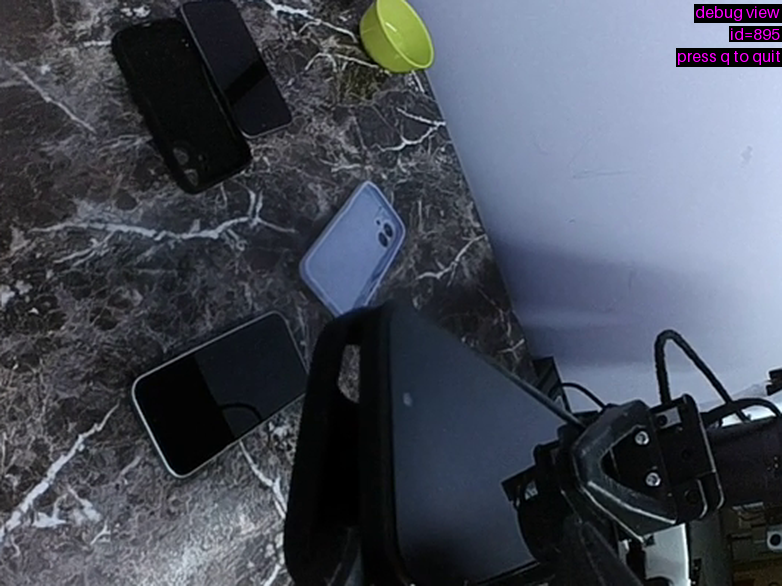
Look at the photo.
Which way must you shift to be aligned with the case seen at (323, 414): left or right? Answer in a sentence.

In this image, the case seen at (323, 414) sits on the gripper's left.

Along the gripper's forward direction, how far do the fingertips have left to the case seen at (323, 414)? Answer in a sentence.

Ignoring sideways offset, the case seen at (323, 414) is ahead of the fingertips along the tool axis by 2 centimetres.

